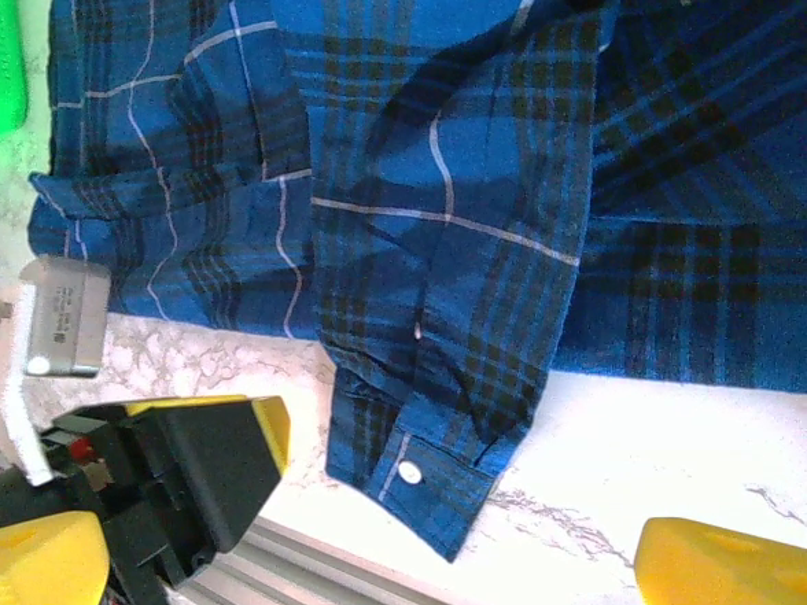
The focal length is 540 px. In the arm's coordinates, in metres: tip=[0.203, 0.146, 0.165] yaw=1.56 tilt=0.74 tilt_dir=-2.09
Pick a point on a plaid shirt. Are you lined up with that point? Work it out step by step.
Plaid shirt: pixel (472, 198)
Spot straight below the gripper: (617, 395)
Error right in the image ≈ -0.050 m
Error up in the image ≈ 0.077 m
Image right, in the arm's axes = (cos(yaw), sin(yaw)) = (cos(1.56), sin(1.56)) = (0.011, 1.000)
Image up, in the arm's axes = (-sin(yaw), cos(yaw)) = (-1.000, 0.011)
Move = error right × image right + error up × image up = -0.050 × (0.011, 1.000) + 0.077 × (-1.000, 0.011) = (-0.078, -0.049) m
New position = tip + move = (0.203, 0.146) + (-0.078, -0.049) = (0.125, 0.097) m
Distance to move = √((-0.078)² + (-0.049)²) = 0.092 m
Lined up (within 0.02 m)? 0.092 ≥ 0.02, so no
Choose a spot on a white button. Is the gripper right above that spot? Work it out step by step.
White button: pixel (409, 472)
Spot straight below the gripper: (617, 395)
Error right in the image ≈ -0.089 m
Error up in the image ≈ -0.048 m
Image right, in the arm's axes = (cos(yaw), sin(yaw)) = (cos(1.56), sin(1.56)) = (0.011, 1.000)
Image up, in the arm's axes = (-sin(yaw), cos(yaw)) = (-1.000, 0.011)
Move = error right × image right + error up × image up = -0.089 × (0.011, 1.000) + (-0.048) × (-1.000, 0.011) = (0.047, -0.090) m
New position = tip + move = (0.203, 0.146) + (0.047, -0.090) = (0.250, 0.056) m
Distance to move = √(0.047² + (-0.090)²) = 0.102 m
Lined up (within 0.02 m)? 0.102 ≥ 0.02, so no
